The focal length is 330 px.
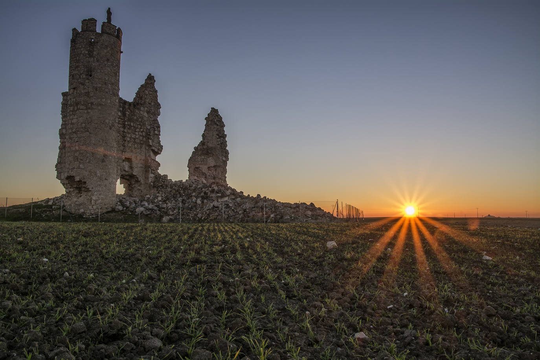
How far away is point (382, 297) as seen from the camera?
16.5ft

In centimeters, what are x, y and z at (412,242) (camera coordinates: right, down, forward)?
(489, 215, 1120)

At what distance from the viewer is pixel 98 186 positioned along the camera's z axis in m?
20.7

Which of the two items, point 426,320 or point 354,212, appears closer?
point 426,320

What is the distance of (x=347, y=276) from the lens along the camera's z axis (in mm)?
6277

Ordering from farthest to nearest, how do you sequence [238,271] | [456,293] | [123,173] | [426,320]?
1. [123,173]
2. [238,271]
3. [456,293]
4. [426,320]

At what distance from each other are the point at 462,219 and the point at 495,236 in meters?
32.2

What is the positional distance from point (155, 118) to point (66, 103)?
6.31 metres

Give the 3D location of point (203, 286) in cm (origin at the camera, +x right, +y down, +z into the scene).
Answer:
(-111, 177, 540)

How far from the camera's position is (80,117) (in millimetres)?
20609

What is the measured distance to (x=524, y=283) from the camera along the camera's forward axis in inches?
229

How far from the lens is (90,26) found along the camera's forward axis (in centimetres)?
2144

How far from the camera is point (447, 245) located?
10.7 m

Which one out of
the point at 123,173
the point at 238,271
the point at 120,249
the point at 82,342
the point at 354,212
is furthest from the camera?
the point at 354,212

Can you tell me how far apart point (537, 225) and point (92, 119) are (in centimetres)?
3677

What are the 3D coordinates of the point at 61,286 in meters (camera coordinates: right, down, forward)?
(-3.13, 1.60, 4.89)

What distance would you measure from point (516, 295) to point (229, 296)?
4529 millimetres

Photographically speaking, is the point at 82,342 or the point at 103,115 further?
the point at 103,115

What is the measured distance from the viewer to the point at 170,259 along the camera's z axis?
7094 millimetres

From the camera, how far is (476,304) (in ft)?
15.6

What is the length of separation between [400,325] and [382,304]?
63 cm

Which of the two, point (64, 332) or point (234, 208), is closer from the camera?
point (64, 332)

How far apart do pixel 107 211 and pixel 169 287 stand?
1809 cm
